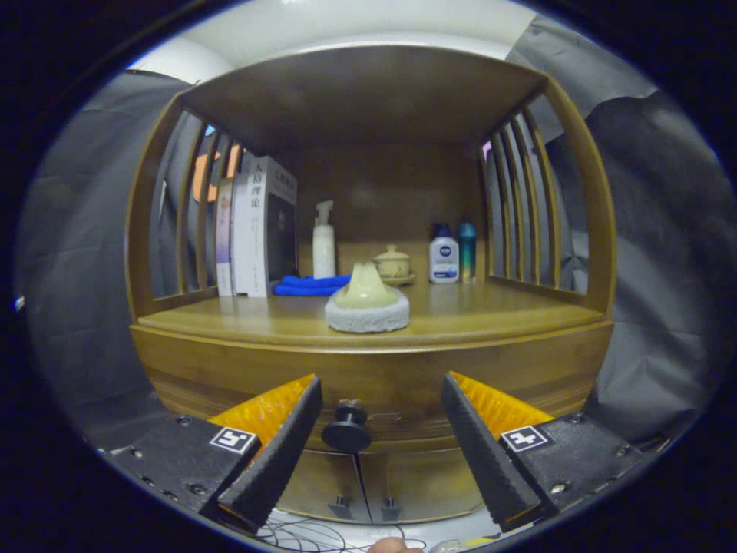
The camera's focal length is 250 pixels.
The small lidded ceramic cup near (393, 264) further away than the honey-brown wooden cabinet near (377, 375)? Answer yes or no. Yes.
I'm checking: the drawer near (500, 369) further than 8 cm from the camera? Answer yes or no. Yes.
What's the depth of the white pump bottle near (325, 241) in this frame? Reply in plain English. Estimated at 48.0 cm.
The folded blue cloth near (312, 284) — depth? Reply in plain English. Maybe 39.1 cm.
Looking at this photo, what's the depth of the surface at (366, 100)? Reply in plain English. Looks like 31.0 cm.
How far is the folded blue cloth near (312, 284) to the white pump bottle near (325, 241)? Reply in plain English. They're about 12.9 cm apart.
